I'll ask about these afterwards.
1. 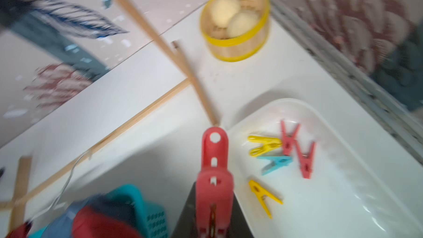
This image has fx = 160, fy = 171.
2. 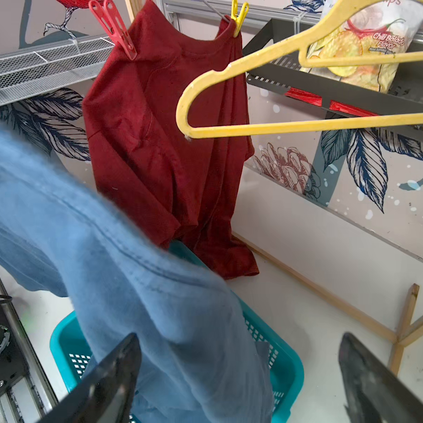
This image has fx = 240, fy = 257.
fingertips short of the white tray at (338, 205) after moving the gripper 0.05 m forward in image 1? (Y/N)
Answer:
Y
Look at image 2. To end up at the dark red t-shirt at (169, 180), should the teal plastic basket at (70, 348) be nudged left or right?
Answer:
right
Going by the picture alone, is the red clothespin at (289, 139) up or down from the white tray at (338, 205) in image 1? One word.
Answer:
up
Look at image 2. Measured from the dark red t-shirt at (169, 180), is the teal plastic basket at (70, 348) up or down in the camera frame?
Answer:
down
